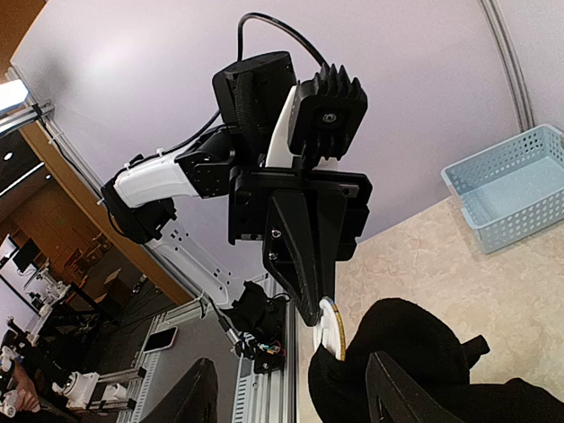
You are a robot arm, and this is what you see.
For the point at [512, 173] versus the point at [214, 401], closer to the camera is the point at [214, 401].
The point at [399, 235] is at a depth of 0.655 m.
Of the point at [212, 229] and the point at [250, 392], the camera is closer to the point at [250, 392].
